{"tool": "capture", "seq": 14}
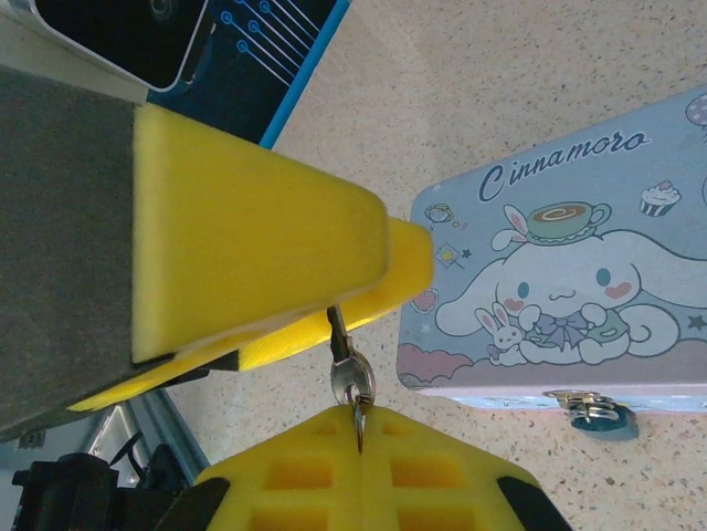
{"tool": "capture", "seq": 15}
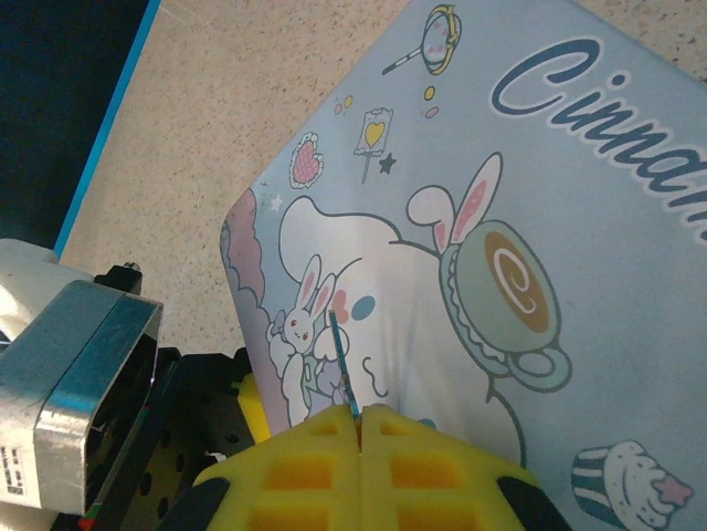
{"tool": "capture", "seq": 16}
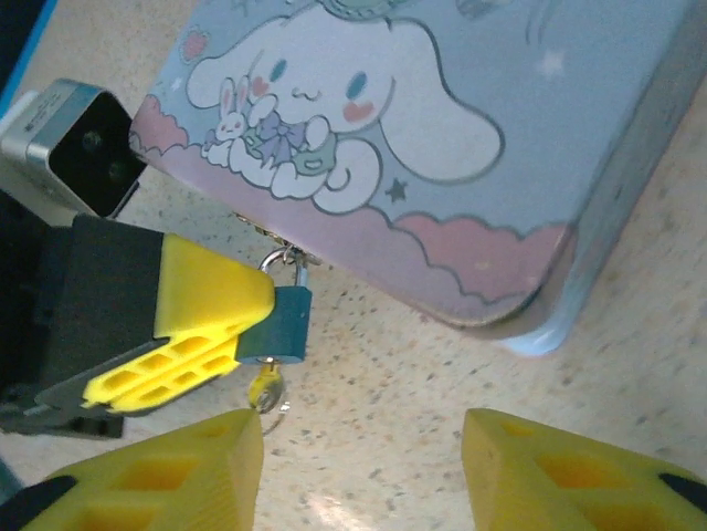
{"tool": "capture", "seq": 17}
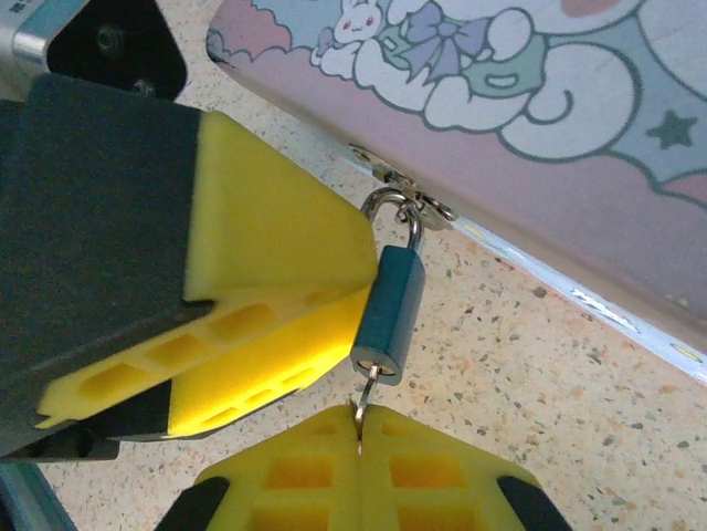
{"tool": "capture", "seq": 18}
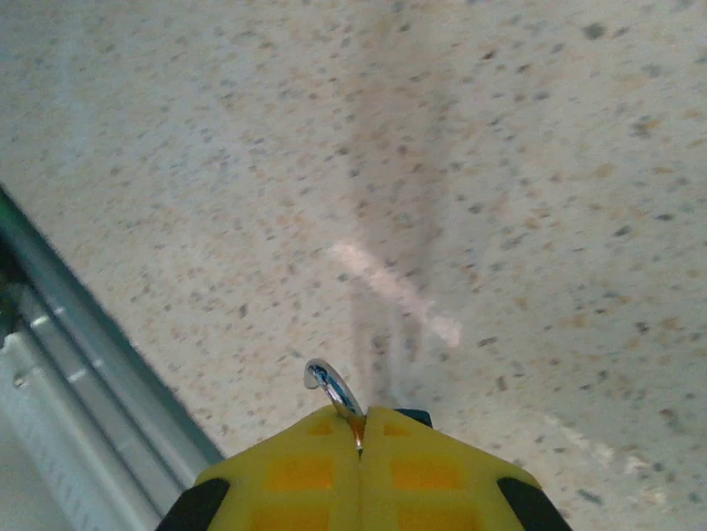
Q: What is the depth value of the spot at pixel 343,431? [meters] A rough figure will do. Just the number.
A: 0.08
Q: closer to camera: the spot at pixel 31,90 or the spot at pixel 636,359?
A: spot at pixel 636,359
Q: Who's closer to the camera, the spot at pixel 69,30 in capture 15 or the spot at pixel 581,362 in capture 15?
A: spot at pixel 581,362 in capture 15
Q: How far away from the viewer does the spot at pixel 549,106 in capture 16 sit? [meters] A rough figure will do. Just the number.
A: 0.09
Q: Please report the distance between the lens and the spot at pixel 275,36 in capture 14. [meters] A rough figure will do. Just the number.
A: 0.71
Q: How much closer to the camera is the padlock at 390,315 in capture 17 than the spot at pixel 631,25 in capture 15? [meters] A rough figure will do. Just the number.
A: 0.07
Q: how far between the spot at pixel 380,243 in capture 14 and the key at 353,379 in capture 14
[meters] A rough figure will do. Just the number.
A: 0.04
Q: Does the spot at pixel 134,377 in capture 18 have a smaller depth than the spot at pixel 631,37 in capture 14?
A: yep
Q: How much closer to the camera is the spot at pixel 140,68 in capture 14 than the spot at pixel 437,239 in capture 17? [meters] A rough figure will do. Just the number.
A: 0.04
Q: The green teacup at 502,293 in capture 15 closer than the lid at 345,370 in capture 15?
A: yep
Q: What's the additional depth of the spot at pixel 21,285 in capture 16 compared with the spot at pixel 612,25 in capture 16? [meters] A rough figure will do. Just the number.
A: 0.05
